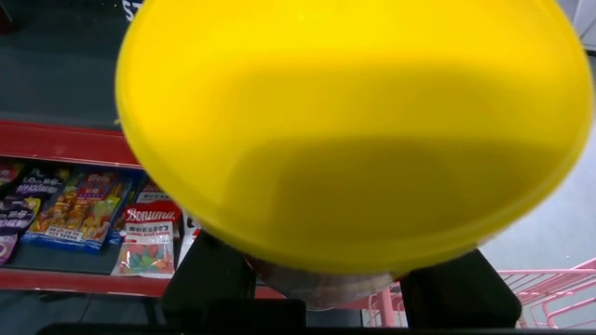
Which sits closer to the camera, point (99, 184) or point (84, 90), in this frame? Point (84, 90)
Which sits closer to the camera, point (33, 187) or point (568, 217), in this frame? Point (33, 187)
Which sits closer to the camera, point (98, 290) or point (97, 42), in this frame? Point (97, 42)
